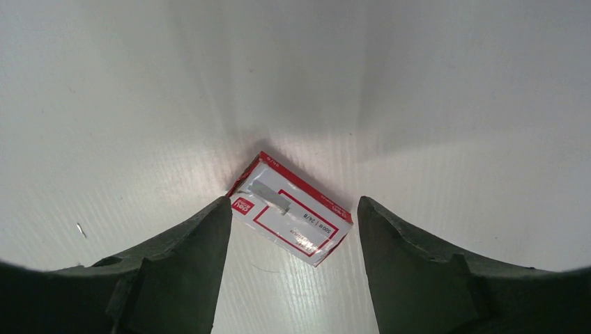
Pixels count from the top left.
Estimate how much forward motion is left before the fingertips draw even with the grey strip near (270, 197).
about 8 mm
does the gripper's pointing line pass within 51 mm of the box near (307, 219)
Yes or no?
yes
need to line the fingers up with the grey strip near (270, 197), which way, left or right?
left
